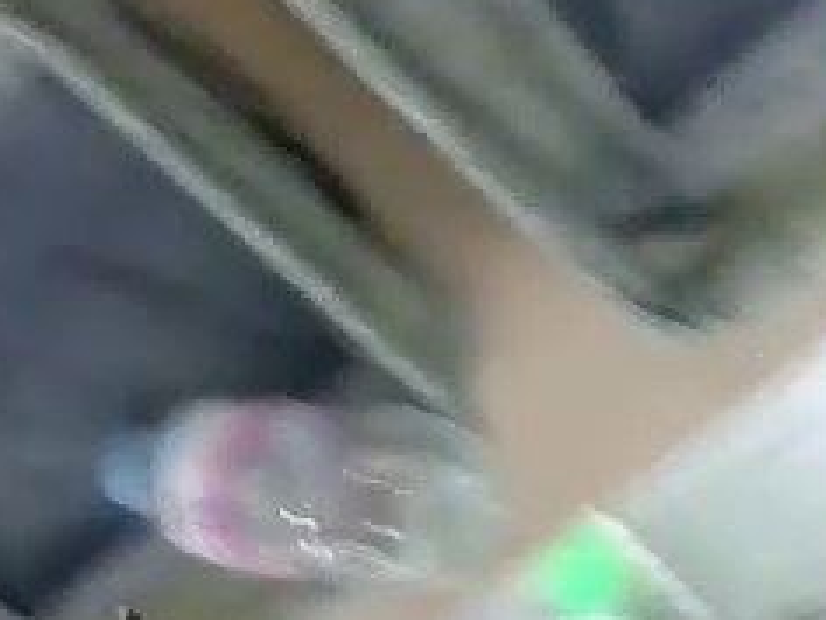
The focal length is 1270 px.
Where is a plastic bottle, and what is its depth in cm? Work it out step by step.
Pixel: (299, 492)
Endpoints: (296, 577), (302, 405)
Apparent span = √((302 - 296)² + (577 - 405)²) = 172 px
True span ≈ 5.3 cm
Distance = focal length · true span / apparent span = 1270 · 5.3 / 172 = 39.1 cm
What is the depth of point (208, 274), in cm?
43.9
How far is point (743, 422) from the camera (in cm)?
66.7
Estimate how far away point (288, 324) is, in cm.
45.0
